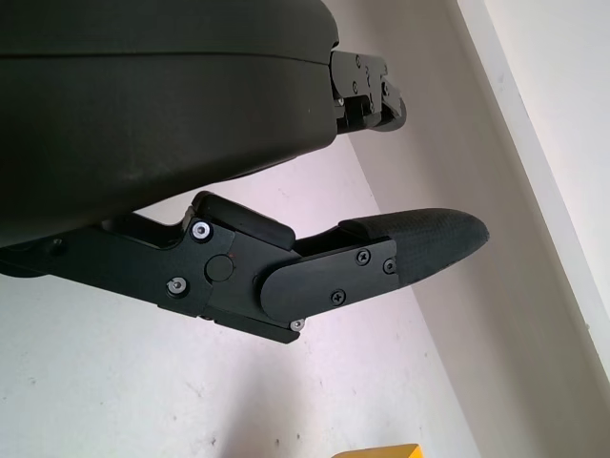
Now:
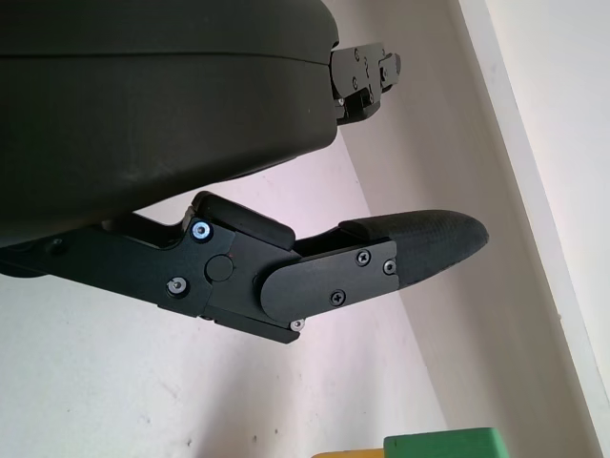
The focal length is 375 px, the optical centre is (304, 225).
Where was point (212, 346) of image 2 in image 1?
[233, 350]
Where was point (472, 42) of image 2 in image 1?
[478, 55]
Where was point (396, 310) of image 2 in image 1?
[416, 322]
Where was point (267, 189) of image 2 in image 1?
[283, 202]
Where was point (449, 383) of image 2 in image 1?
[475, 398]
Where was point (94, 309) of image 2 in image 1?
[124, 310]
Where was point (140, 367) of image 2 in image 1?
[166, 366]
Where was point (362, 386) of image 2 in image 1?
[384, 397]
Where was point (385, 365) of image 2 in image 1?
[407, 377]
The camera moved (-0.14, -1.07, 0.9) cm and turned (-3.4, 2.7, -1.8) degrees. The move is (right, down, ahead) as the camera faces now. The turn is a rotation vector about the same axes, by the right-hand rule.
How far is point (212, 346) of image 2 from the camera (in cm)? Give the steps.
Match in image 1: (233, 350)
Lens distortion: small
Without the rotation = (233, 350) rotated by (3.4, -2.7, 1.8) degrees = (212, 324)
Shift in y = 324 - 346 = -22 px
Pixels from centre = 324 - 225 = 99 px
Depth = (focal length * move down - pixels from centre * move ahead) / shift = (375 * (-1.07) - 99 * 0.9) / (-22) = (-401.25 - 89.1) / (-22) = -490.35 / (-22) = 22.3 cm
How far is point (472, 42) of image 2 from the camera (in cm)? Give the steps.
Match in image 1: (478, 55)
Lens distortion: small
Without the rotation = (478, 55) rotated by (3.4, -2.7, 1.8) degrees = (467, 37)
Shift in x = 467 - 472 = -5 px, too small to triangulate
Depth: about 44.5 cm
